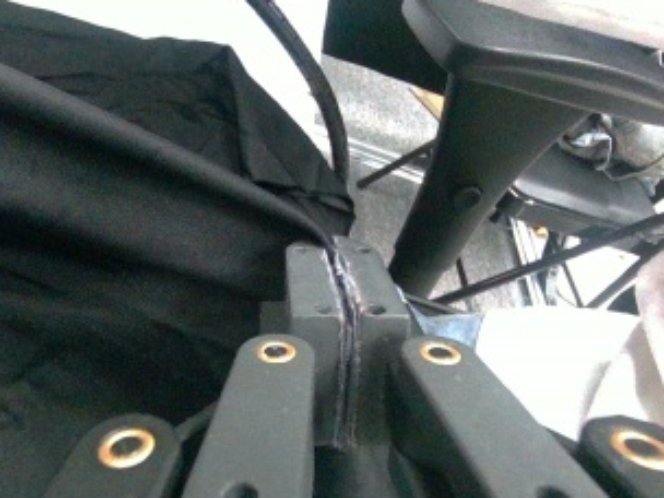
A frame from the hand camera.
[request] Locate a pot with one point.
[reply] The camera can't see the pot from here.
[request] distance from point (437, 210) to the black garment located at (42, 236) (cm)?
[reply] roughly 34.4 cm
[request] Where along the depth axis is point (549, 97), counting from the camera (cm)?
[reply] roughly 31.0 cm
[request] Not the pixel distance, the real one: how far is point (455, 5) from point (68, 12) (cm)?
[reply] roughly 21.6 cm
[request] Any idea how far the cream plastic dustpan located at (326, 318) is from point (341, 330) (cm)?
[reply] I can't see the cream plastic dustpan here.
